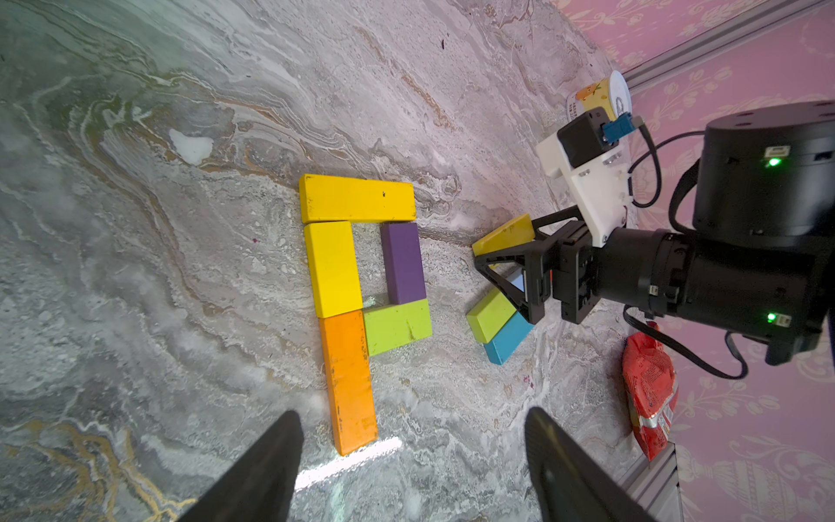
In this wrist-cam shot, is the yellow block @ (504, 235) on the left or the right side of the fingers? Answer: right
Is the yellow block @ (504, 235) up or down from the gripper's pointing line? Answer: down
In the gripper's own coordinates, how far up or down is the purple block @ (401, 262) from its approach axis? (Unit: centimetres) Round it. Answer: down by 2 cm
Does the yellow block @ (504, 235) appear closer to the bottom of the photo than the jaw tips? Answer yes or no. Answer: no
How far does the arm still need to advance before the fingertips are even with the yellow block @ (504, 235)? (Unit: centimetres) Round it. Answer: ~23 cm
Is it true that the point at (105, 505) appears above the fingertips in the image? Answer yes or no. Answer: no
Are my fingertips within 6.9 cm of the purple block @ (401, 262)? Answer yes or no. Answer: no
